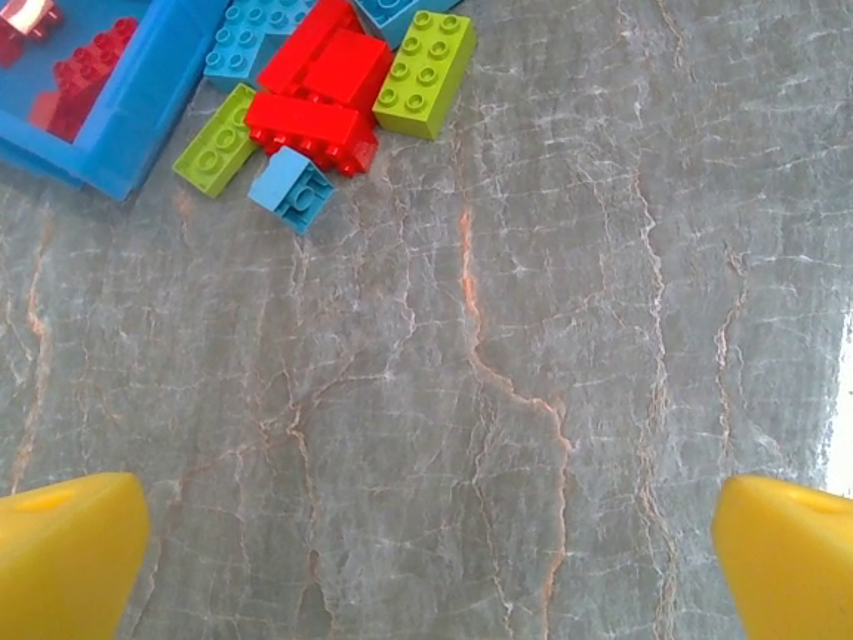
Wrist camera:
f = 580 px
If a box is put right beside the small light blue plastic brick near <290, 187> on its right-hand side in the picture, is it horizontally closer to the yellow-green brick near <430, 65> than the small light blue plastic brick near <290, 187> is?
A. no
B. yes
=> B. yes
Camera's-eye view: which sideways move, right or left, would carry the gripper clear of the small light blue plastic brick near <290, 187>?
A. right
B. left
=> A. right
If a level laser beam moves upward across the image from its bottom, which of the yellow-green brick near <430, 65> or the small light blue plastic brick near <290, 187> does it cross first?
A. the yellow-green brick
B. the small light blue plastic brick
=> B. the small light blue plastic brick
